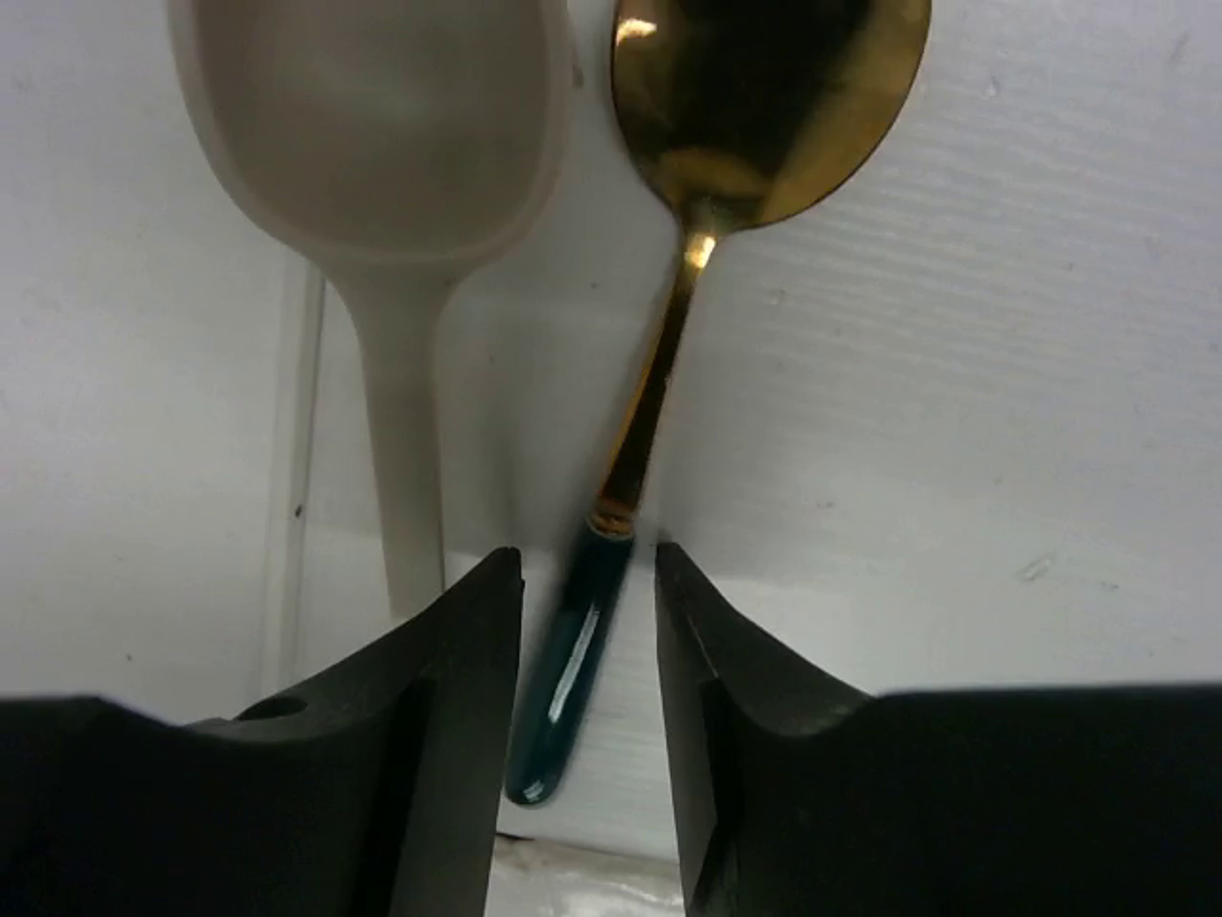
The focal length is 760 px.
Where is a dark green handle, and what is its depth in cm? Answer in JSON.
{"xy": [548, 711], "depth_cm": 17.1}
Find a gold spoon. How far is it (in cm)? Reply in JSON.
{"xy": [753, 104], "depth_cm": 10.5}
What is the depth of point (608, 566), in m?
0.152
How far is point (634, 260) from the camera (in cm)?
12.1
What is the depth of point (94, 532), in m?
0.164
